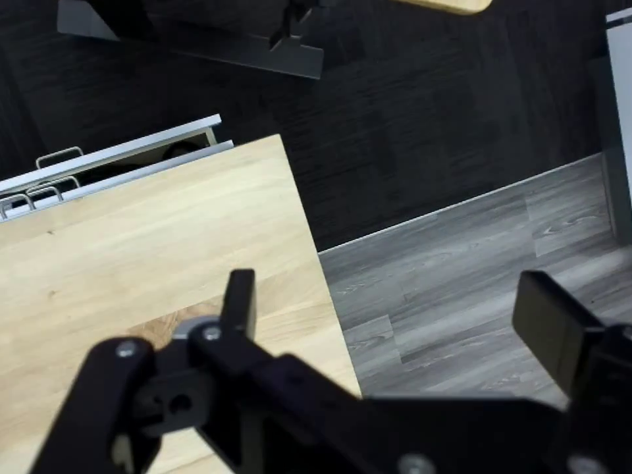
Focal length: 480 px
Input: Could you estimate how far the spot at (136, 411) is from the camera? I need it in cm. Reply in plain English.
Output: The spot at (136, 411) has a depth from the camera of 9.5 cm.
Input: What depth does the camera see the spot at (48, 446) at? I need it in cm. Reply in plain English.
Output: Seen from the camera, the spot at (48, 446) lies at a depth of 7.8 cm.
Input: distance camera the spot at (396, 343)
I need it in cm. Reply in plain English.
Output: The picture puts the spot at (396, 343) at a depth of 163.6 cm.
Input: Looking at this photo, would you say the spot at (263, 153) is nearer to the camera than the spot at (537, 66)? (yes/no)
Output: Yes.
Input: Depth of the spot at (230, 210) from the viewer? I need it in cm. Reply in plain English.
Output: In camera coordinates, the spot at (230, 210) has a depth of 53.6 cm.
